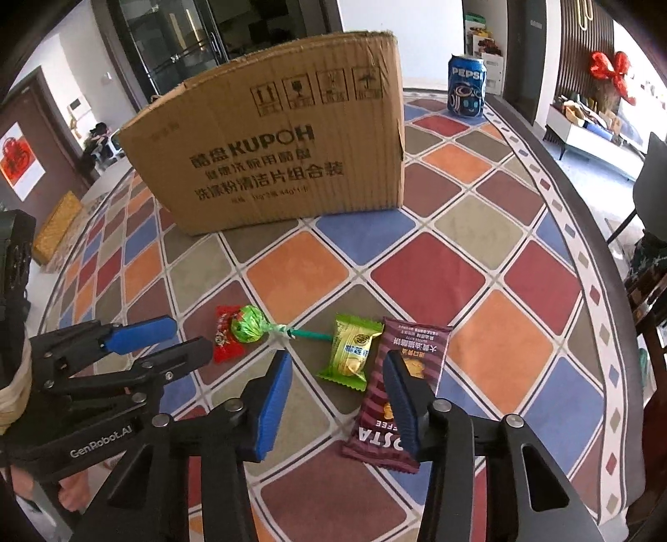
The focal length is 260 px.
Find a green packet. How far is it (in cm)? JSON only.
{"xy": [353, 335], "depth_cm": 15.5}
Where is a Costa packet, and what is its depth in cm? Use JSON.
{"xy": [374, 443], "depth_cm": 12.6}
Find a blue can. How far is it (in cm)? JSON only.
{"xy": [469, 96], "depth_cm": 27.5}
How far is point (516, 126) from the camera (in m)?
0.292
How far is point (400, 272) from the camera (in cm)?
18.8
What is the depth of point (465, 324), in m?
0.158
